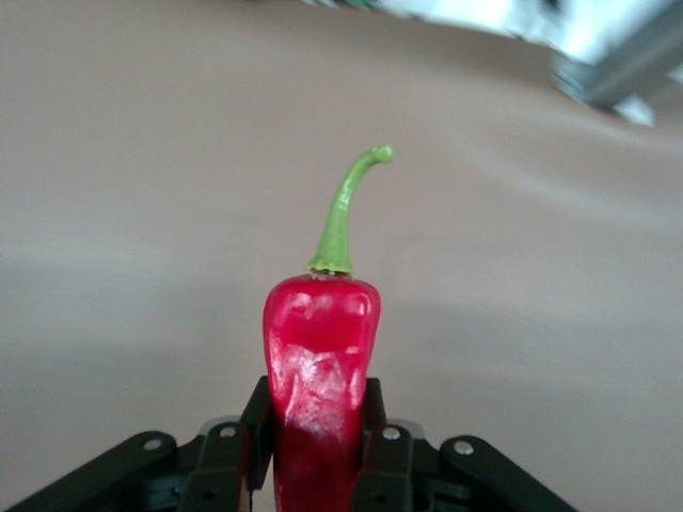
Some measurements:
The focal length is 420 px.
Can you tell how far the red chili pepper seen at (320, 348) is from the camera (inches)?
=> 4.9
Where along the depth axis is the surface at (133, 462), counting from the camera (inches)?
=> 4.0
How far is the surface at (615, 319) from where the picture was taken (inches)?
=> 12.2
Nearer to camera: the surface at (381, 404), or the surface at (179, 331)?
=> surface at (381, 404)
I'd like to know which is nearer the camera: the surface at (408, 122) or the surface at (279, 307).
=> surface at (279, 307)
Judging from the image, how far is the surface at (381, 404) from the red chili pepper seen at (320, 348) (inches)?
=> 1.3
